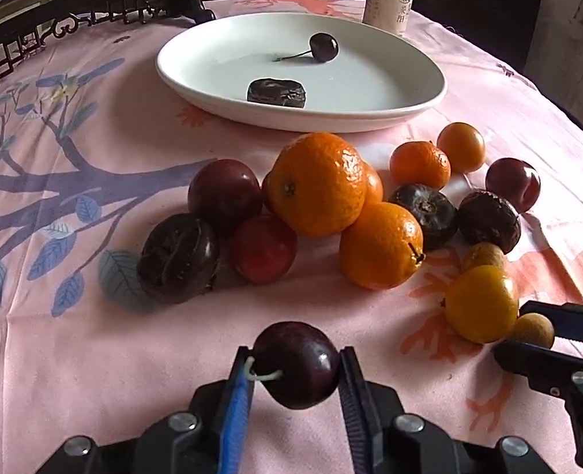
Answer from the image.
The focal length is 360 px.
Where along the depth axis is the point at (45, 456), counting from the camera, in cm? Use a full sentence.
The distance between the lens and the point at (45, 456) is 10 cm.

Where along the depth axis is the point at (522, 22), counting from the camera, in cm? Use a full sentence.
The distance between the lens and the point at (522, 22) is 105 cm.

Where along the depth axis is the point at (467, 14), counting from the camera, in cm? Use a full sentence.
The distance between the lens and the point at (467, 14) is 153 cm.

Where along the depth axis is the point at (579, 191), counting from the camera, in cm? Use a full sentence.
The distance between the lens and the point at (579, 191) is 25 cm.

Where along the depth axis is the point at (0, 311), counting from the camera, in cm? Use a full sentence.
The distance between the lens and the point at (0, 311) is 14 cm.

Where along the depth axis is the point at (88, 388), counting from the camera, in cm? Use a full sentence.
The distance between the lens and the point at (88, 388) is 12 cm.

